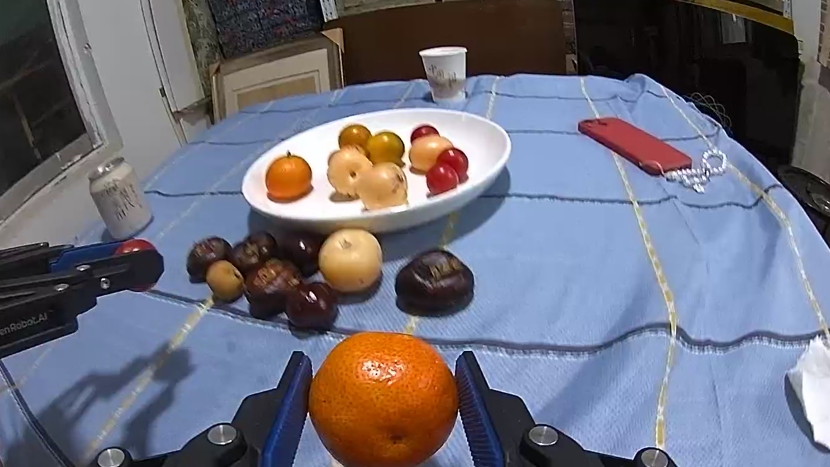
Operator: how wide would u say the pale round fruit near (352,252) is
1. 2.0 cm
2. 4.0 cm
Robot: 2
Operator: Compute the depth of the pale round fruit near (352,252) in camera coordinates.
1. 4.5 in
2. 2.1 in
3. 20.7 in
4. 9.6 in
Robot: 4
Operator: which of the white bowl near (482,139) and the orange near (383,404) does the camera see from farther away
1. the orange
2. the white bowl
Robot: 2
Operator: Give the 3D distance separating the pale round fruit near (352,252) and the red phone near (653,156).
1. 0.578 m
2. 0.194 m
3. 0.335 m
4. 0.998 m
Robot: 3
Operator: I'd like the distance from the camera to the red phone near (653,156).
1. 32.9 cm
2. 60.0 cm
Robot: 1
